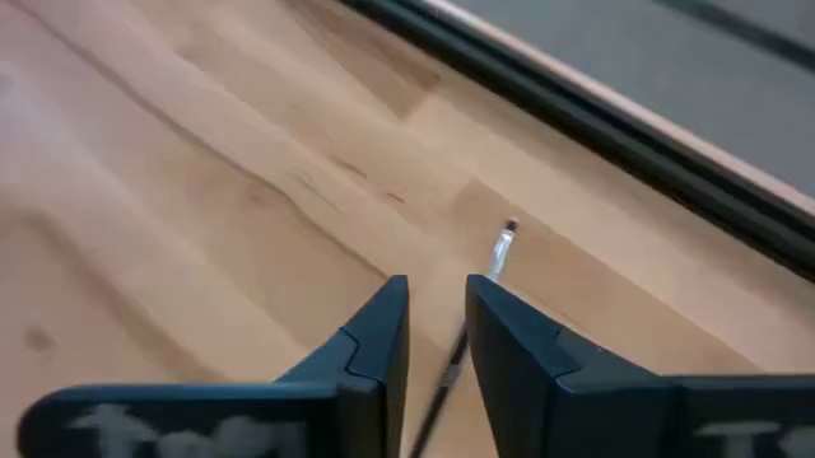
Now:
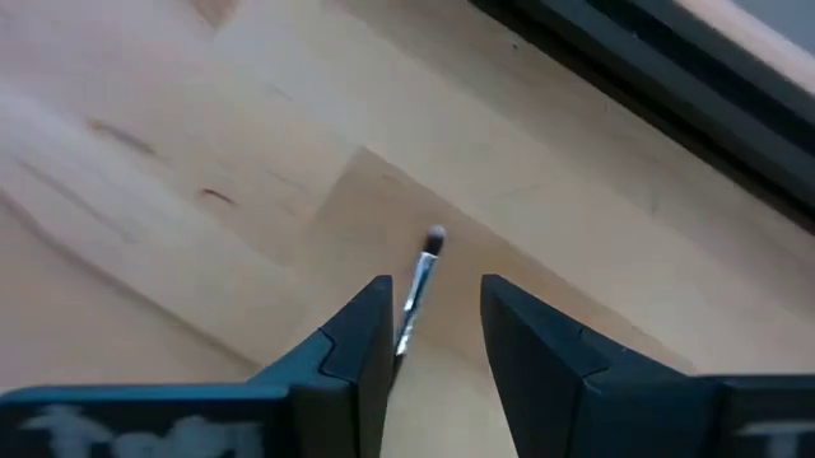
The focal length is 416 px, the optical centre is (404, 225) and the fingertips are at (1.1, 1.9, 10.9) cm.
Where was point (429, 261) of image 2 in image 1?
[508, 234]
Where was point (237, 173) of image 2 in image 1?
[406, 188]
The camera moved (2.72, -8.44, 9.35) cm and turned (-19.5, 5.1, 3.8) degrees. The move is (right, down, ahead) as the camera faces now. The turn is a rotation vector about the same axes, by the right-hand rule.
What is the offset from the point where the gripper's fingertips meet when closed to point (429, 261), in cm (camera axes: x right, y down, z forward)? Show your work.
In image 1: (508, 234)
Lens distortion: small
Corrected for the turn = (508, 234) rotated by (19.5, -5.1, -3.8) degrees = (469, 83)
Disparity in y = 83 − 261 = -178 px
Pixels from centre = 83 − 225 = -142 px
Depth = (focal length × move down − pixels from centre × move ahead) / disparity = (416 × (-8.44) − (-142) × 9.35) / (-178) = (-3511.04 − (-1327.7)) / (-178) = -2183.34 / (-178) = 12.3 cm
Right of the camera = (x − centre x) × depth / focal length = (429 − 404) × 12.3 / 416 = 0.7 cm
Down from the camera = (y − centre y) × depth / focal length = (261 − 225) × 12.3 / 416 = 1.1 cm
Offset = (right, down, depth) − fingertips = (0.7, 1.1, 12.3) − (1.1, 1.9, 10.9) = (-0.4, -0.8, 1.4) cm
Is that point where the fingertips would close? maybe
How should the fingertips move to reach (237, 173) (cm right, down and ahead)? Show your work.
In image 1: (406, 188)
Lens distortion: small
Corrected for the turn = (406, 188) rotated by (19.5, -5.1, -3.8) degrees = (359, 35)
Disparity in y = 35 − 173 = -138 px
Pixels from centre = 35 − 225 = -190 px
Depth = (focal length × move down − pixels from centre × move ahead) / disparity = (416 × (-8.44) − (-190) × 9.35) / (-138) = (-3511.04 − (-1776.5)) / (-138) = -1734.54 / (-138) = 12.6 cm
Right of the camera = (x − centre x) × depth / focal length = (237 − 404) × 12.6 / 416 = -5.1 cm
Down from the camera = (y − centre y) × depth / focal length = (173 − 225) × 12.6 / 416 = -1.6 cm
Offset = (right, down, depth) − fingertips = (-5.1, -1.6, 12.6) − (1.1, 1.9, 10.9) = (-6.2, -3.5, 1.7) cm
Is that point where the fingertips would close? no
